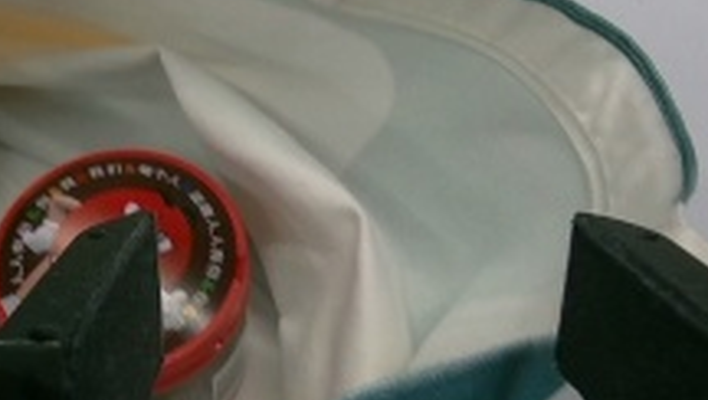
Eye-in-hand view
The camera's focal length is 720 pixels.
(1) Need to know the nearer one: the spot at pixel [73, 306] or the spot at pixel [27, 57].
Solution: spot at pixel [73, 306]
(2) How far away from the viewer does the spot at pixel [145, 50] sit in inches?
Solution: 8.8
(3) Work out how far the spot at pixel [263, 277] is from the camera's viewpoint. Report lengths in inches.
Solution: 9.3
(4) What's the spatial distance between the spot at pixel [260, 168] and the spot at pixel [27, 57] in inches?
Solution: 3.8
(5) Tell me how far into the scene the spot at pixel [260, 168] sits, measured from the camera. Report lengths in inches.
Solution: 8.0
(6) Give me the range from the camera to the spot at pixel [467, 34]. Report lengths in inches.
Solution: 7.9
